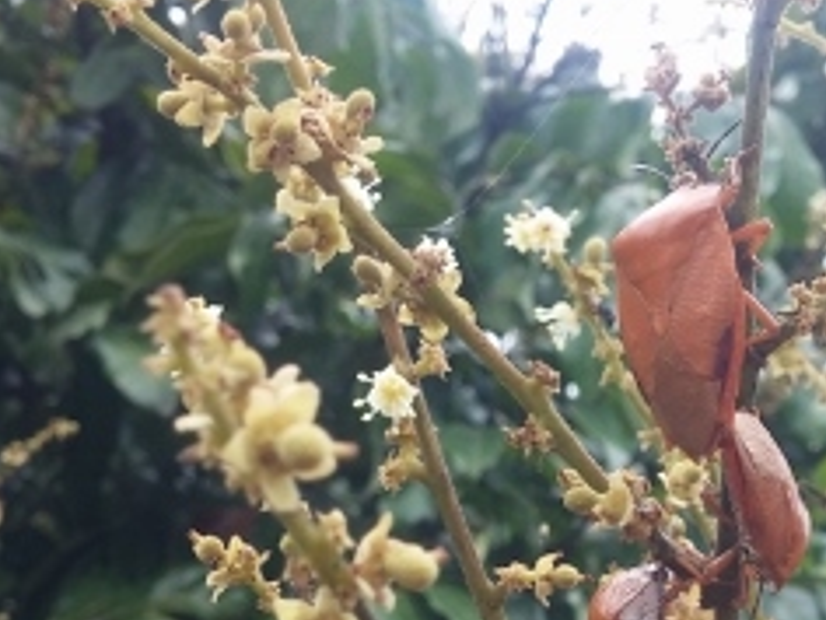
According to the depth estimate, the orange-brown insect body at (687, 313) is 26.4 centimeters from the camera.
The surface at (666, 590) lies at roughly 27.1 centimeters from the camera.
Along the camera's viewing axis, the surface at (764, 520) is 26.8 centimeters out.
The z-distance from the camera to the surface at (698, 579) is 27.0 centimeters.
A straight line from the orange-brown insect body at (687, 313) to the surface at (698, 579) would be 2.6 centimeters long.
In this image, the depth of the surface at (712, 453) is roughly 27.1 centimeters.
